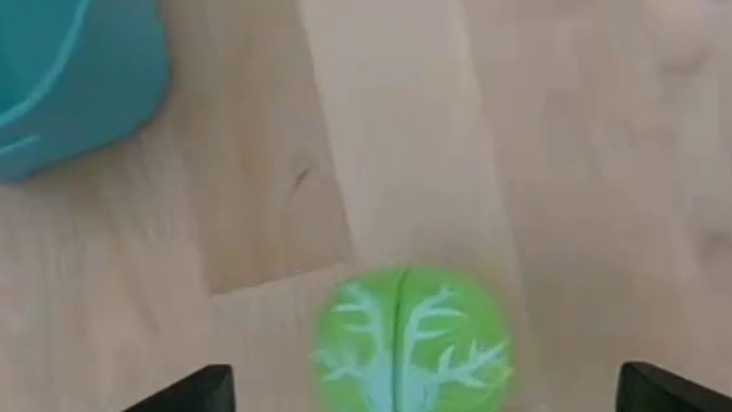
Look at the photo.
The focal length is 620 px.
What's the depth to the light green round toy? 14.8 centimeters
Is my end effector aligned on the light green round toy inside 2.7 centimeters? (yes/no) Yes
